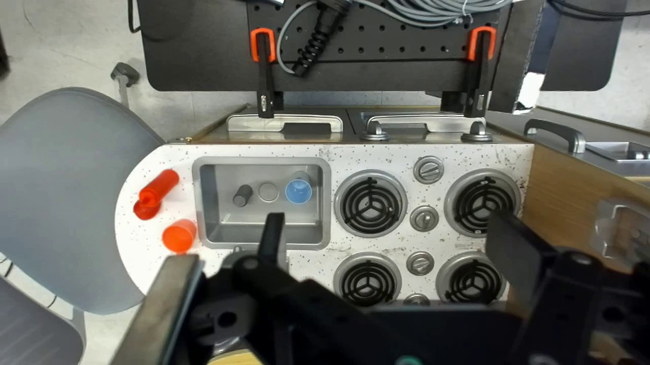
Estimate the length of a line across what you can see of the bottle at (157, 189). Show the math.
Physical span ≈ 9.9 cm
Opposite edges: (138, 217), (171, 169)
Span in pixels = √((171 − 138)² + (217 − 169)²) = 58 px
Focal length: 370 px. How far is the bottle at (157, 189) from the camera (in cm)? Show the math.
Distance from the camera = focal length × physical span ÷ span in pixels = 370 × 9.9 ÷ 58 = 63.2 cm
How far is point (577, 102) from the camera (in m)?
1.169
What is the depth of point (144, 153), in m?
0.766
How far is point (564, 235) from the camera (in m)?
0.561
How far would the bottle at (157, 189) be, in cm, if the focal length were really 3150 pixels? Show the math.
Distance from the camera = focal length × physical span ÷ span in pixels = 3150 × 9.9 ÷ 58 = 537.7 cm
